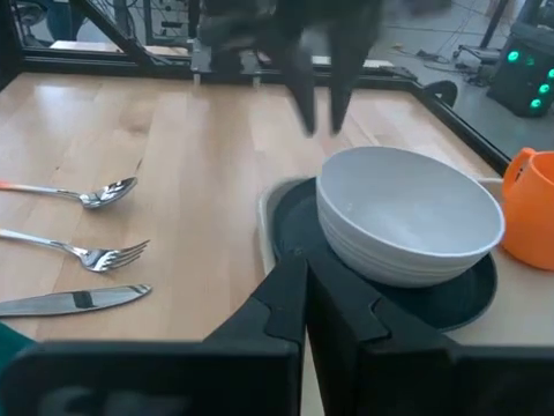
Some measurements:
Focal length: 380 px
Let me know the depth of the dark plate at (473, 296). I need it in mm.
304 mm
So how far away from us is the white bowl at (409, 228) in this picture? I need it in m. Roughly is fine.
0.37 m
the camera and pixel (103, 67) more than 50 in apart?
no
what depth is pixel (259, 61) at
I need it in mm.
685 mm
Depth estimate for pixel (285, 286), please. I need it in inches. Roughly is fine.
3 in
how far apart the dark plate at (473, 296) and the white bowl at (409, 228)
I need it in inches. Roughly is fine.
3 in
